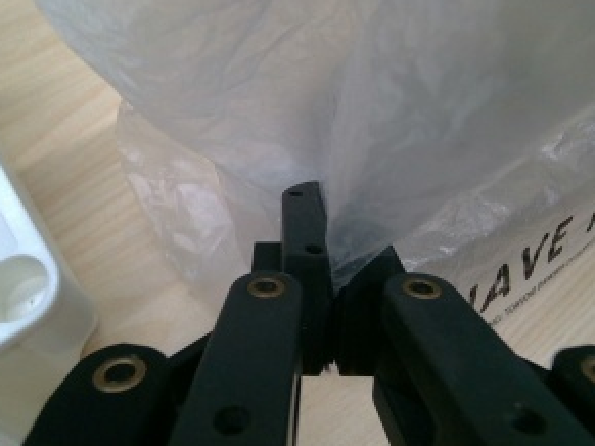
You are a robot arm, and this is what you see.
> Estimate, in the real 3D scene, the distance from point (225, 262) to point (35, 189).
Options: 2.6 cm | 9.7 cm | 18.5 cm | 5.0 cm
9.7 cm
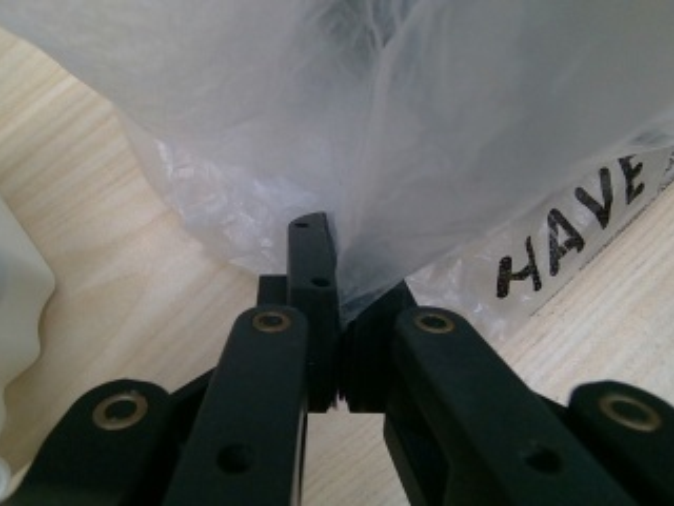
> Estimate, in the real 3D scene, the distance from point (180, 131) to point (201, 256).
Options: 11.3 cm | 2.4 cm | 6.8 cm | 4.1 cm
4.1 cm
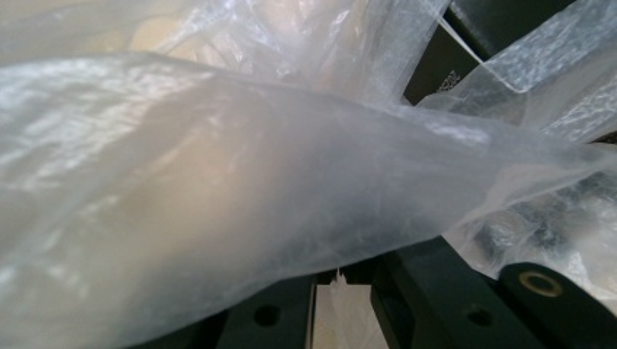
> Estimate, in the real 3D scene, the distance from point (370, 277) to point (422, 261).
Options: 8.0 cm | 2.1 cm | 5.1 cm | 3.3 cm
2.1 cm
